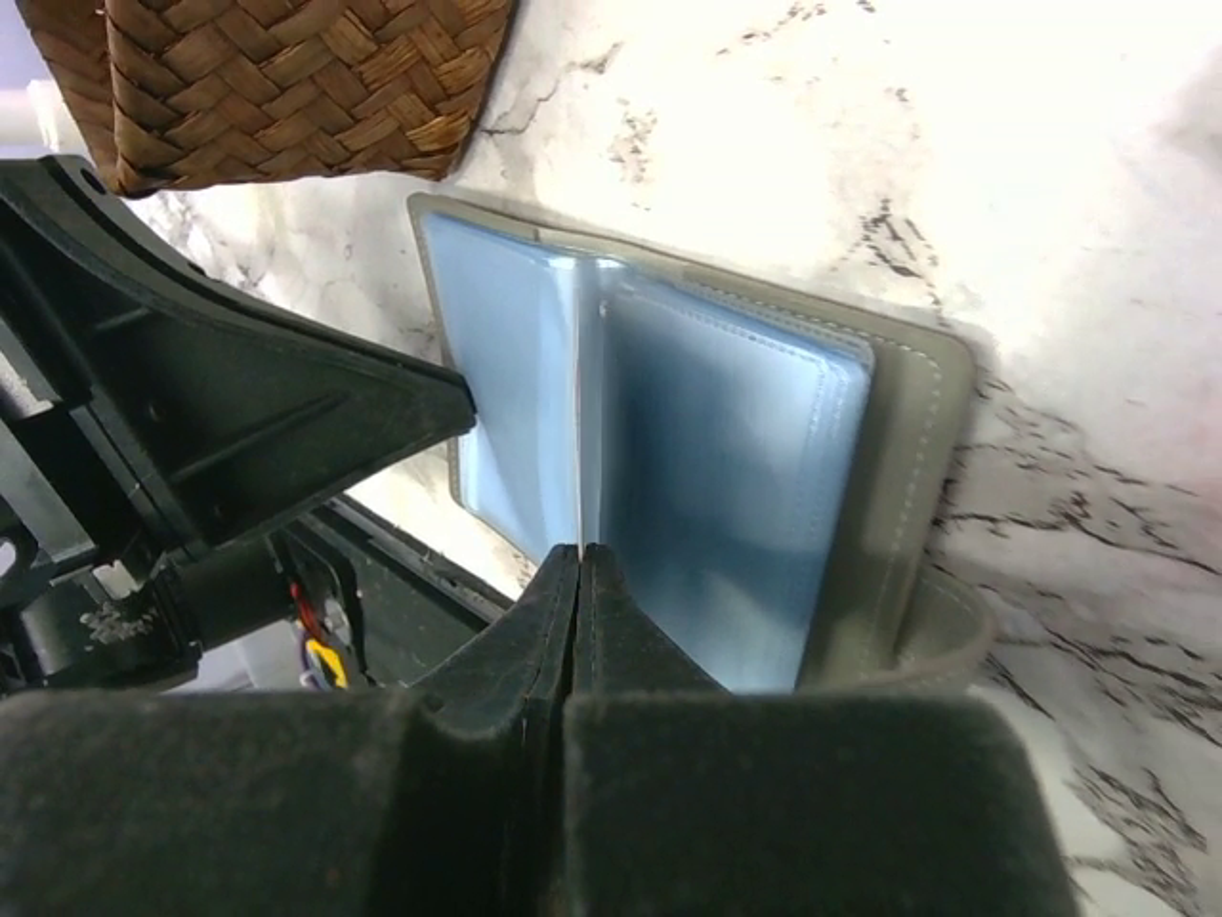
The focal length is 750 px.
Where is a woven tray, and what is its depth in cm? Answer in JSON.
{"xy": [188, 94], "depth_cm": 13.8}
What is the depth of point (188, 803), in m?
0.03
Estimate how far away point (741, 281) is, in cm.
14.3
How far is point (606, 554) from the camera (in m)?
0.14
